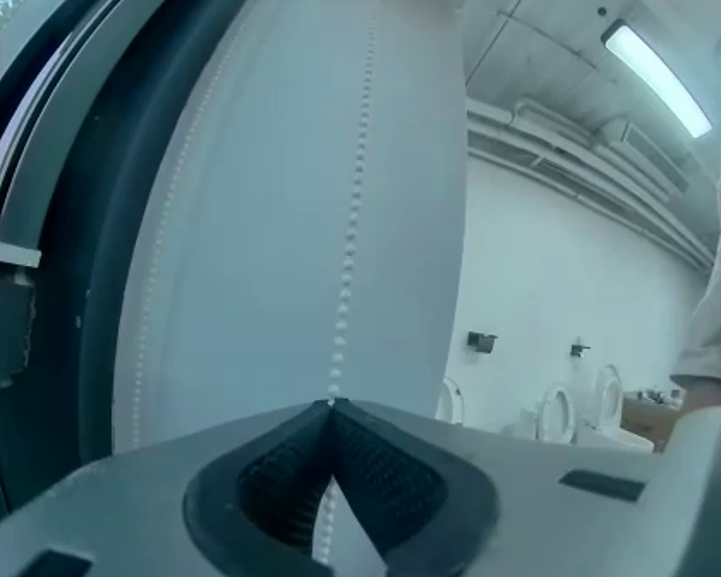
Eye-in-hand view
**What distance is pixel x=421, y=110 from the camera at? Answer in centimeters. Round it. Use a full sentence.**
Pixel x=421, y=110 sits 17 centimeters from the camera.

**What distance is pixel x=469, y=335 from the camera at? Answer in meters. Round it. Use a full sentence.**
Relative to the camera, pixel x=469, y=335 sits at a depth of 1.77 meters.

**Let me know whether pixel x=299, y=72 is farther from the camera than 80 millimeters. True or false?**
true

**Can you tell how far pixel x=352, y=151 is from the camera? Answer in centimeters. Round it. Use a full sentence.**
The range from the camera to pixel x=352, y=151 is 17 centimeters.

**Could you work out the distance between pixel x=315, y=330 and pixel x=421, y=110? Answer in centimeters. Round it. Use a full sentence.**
Measured point to point, pixel x=315, y=330 and pixel x=421, y=110 are 18 centimeters apart.

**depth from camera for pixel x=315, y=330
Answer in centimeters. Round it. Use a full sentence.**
The range from the camera to pixel x=315, y=330 is 15 centimeters.

